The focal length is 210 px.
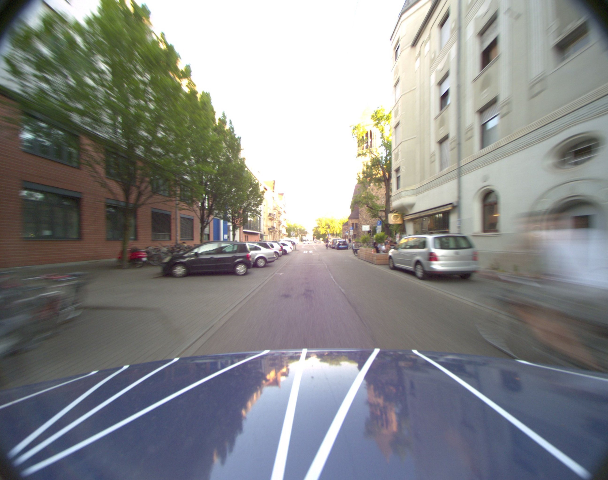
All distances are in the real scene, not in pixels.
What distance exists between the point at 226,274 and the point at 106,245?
8320 mm

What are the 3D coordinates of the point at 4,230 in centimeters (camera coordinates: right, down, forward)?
(-1192, -47, 846)

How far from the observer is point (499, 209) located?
349 inches

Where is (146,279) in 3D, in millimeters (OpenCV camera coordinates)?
(-6415, 1505, 8636)

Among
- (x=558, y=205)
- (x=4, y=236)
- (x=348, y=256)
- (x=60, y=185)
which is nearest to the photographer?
(x=558, y=205)

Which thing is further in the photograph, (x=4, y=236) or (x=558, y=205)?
(x=4, y=236)

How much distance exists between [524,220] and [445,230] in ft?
40.6

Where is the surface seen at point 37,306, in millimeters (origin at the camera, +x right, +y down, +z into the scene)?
(-4055, 975, 3232)

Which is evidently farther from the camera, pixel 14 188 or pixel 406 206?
pixel 406 206

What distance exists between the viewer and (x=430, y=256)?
706 cm

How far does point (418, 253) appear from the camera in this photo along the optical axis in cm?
779

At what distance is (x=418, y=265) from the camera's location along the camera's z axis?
25.5ft

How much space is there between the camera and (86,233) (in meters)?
11.6

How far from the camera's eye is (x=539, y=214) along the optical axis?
7266 millimetres

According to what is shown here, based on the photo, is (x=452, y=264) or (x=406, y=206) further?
(x=406, y=206)

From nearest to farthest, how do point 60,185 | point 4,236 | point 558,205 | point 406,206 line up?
1. point 558,205
2. point 4,236
3. point 60,185
4. point 406,206

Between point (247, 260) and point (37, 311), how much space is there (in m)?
6.68

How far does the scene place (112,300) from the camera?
5.88 m

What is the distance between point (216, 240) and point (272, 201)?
3862 cm

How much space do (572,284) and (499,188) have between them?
9.50 m

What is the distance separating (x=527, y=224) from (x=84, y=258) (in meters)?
20.3

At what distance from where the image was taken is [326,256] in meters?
20.6

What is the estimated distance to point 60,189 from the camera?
10.4 m
